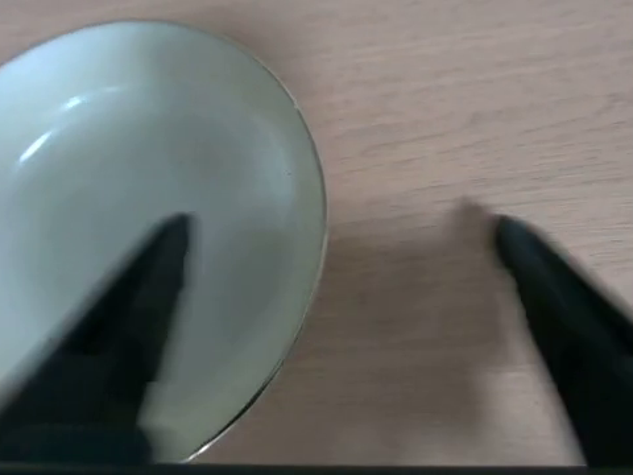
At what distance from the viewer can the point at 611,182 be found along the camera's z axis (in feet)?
0.489

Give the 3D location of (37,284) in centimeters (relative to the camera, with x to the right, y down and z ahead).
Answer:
(-11.0, 1.9, 16.9)

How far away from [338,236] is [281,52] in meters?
0.091

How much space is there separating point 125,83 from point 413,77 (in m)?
0.115

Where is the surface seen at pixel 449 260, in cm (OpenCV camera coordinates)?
(4.6, 0.8, 14.9)

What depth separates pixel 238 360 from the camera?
0.485ft

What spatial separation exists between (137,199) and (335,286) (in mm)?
85

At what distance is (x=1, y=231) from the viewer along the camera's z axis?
6.86 inches

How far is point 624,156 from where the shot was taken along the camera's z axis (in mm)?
151

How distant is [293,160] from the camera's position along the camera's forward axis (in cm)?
15.3

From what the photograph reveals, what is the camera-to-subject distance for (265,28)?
197 millimetres

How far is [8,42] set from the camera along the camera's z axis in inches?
8.17

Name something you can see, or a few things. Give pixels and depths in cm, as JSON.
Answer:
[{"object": "small cream dish", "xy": [104, 226], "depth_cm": 17.0}]

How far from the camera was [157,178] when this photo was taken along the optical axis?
6.69 inches

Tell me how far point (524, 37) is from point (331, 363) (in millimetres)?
149
